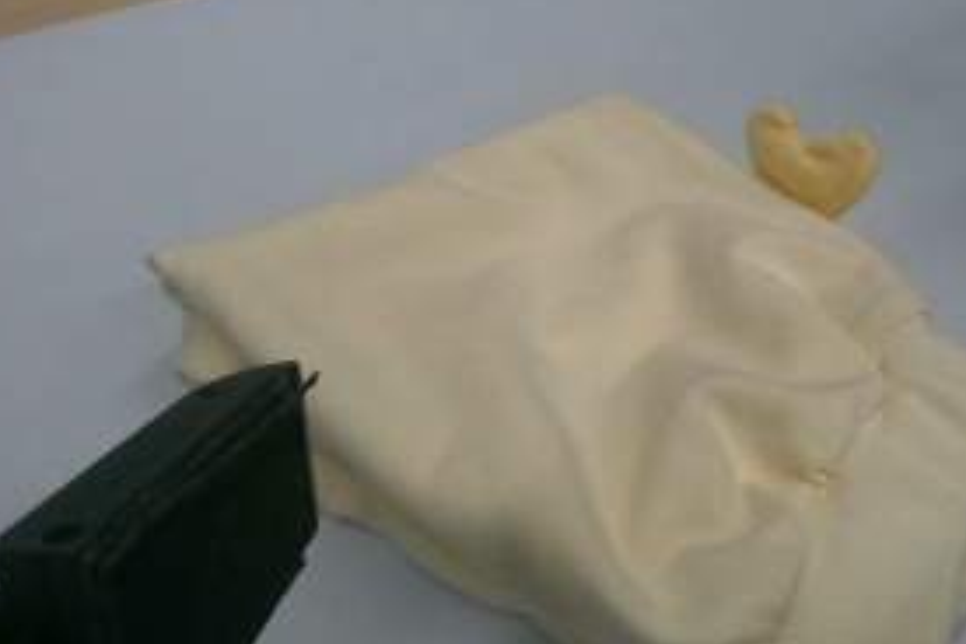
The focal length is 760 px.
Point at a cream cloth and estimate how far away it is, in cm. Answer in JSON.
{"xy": [652, 418], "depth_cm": 16.8}
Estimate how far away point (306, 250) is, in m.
0.198
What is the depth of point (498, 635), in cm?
18.2
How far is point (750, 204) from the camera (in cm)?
22.3
